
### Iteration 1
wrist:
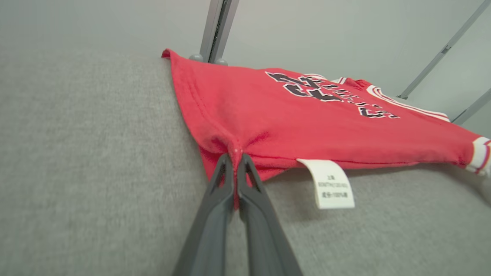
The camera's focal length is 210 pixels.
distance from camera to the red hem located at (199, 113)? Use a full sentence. The camera is separated from the red hem located at (199, 113) by 0.149 m.
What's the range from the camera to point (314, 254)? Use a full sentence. The depth at point (314, 254) is 0.112 m.
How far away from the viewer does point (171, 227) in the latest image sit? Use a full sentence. From where the picture was taken, point (171, 227) in the latest image is about 0.097 m away.

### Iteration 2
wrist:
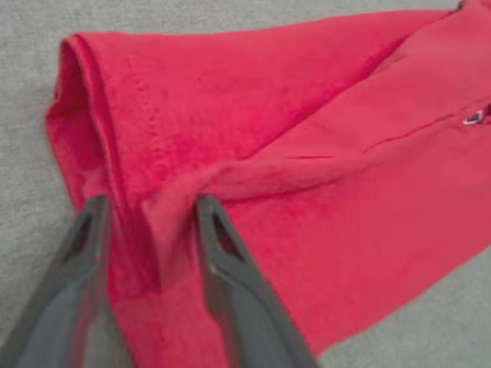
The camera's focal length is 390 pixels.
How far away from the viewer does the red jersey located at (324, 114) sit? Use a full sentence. The red jersey located at (324, 114) is at a depth of 0.156 m.
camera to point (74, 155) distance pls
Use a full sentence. The distance from the camera to point (74, 155) is 0.115 m.
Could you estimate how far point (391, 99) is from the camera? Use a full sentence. Measured from the camera, point (391, 99) is 0.178 m away.

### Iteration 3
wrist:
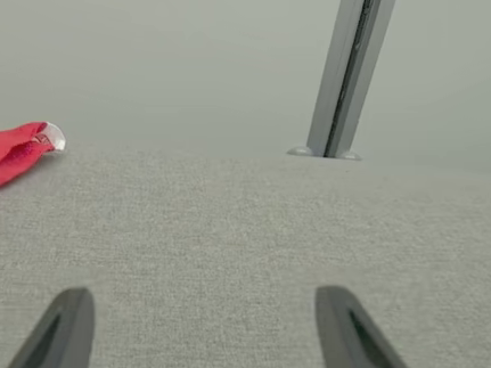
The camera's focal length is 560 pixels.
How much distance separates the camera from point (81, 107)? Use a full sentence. The depth at point (81, 107) is 0.741 m.
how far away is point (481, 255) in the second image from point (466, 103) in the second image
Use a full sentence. The vector from point (466, 103) in the second image to point (481, 255) in the second image has a length of 0.083 m.
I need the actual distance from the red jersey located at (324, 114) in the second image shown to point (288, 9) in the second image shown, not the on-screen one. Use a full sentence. The segment joining the red jersey located at (324, 114) in the second image shown and point (288, 9) in the second image shown has a length of 0.087 m.
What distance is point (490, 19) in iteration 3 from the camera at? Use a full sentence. Point (490, 19) in iteration 3 has a depth from the camera of 0.747 m.
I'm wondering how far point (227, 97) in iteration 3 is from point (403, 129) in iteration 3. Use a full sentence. The straight-line distance between point (403, 129) in iteration 3 and point (227, 97) in iteration 3 is 0.256 m.
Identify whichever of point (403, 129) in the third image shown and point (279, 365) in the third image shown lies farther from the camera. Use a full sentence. Between point (403, 129) in the third image shown and point (279, 365) in the third image shown, the more distant from the lens is point (403, 129) in the third image shown.
